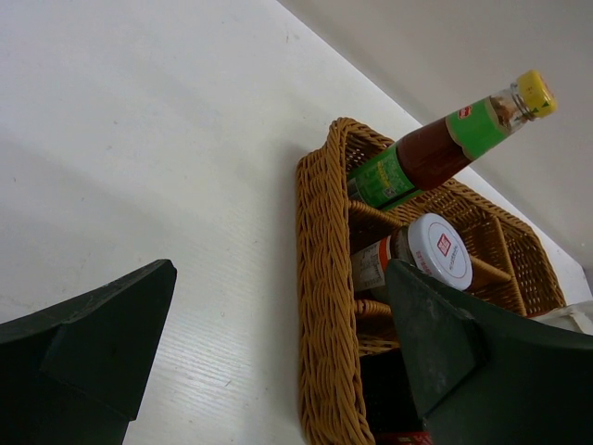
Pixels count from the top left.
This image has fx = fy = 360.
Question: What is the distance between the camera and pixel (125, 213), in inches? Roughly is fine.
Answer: 10

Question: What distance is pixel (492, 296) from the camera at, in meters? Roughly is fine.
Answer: 0.42

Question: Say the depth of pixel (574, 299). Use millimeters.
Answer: 669

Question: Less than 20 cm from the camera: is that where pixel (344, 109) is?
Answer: No

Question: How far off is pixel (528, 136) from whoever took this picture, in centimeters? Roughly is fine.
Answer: 61

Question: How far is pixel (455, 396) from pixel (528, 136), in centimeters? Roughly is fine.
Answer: 67

